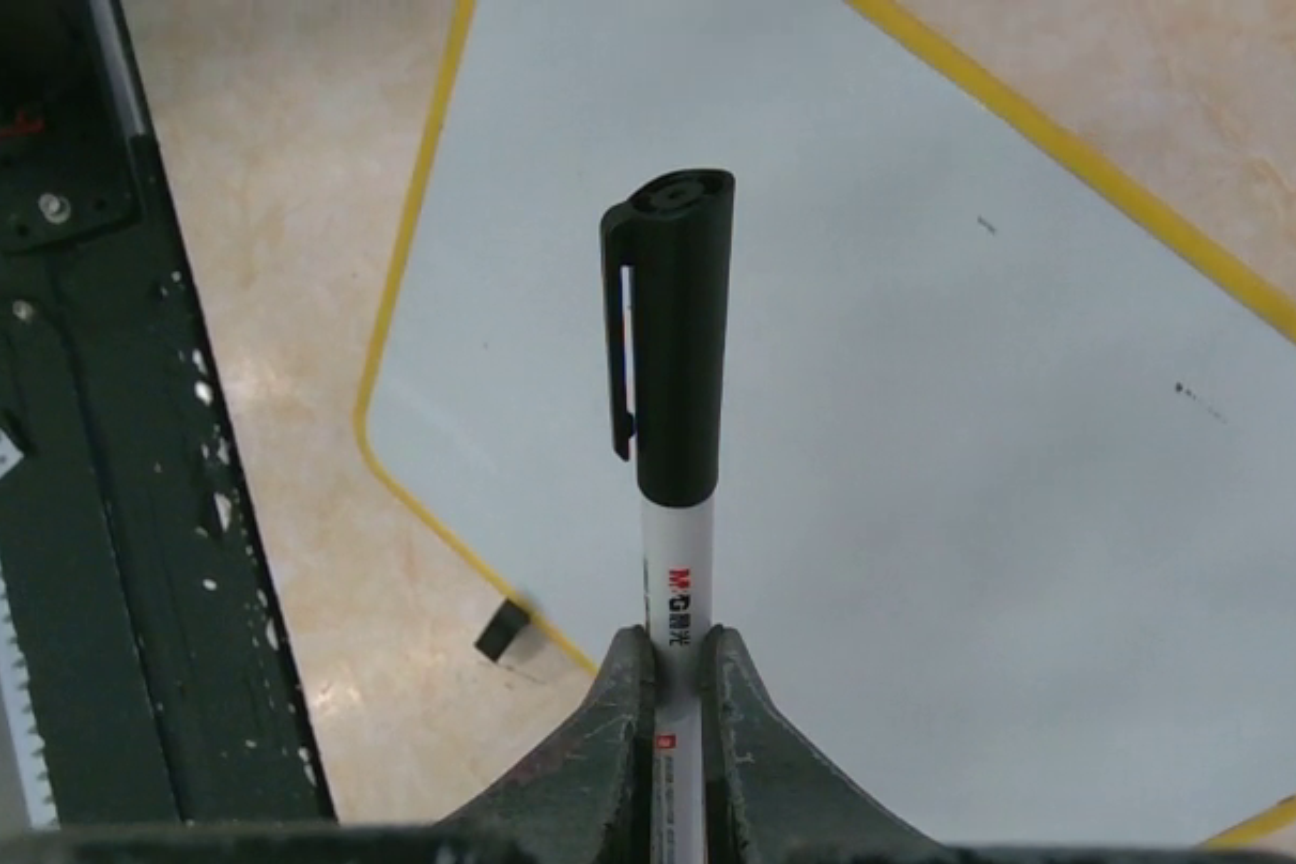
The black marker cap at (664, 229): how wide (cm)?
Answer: 1.4 cm
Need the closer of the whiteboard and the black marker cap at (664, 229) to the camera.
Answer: the black marker cap
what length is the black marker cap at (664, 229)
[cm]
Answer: 4.1 cm
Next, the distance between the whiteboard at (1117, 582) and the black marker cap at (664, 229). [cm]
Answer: 20.3 cm
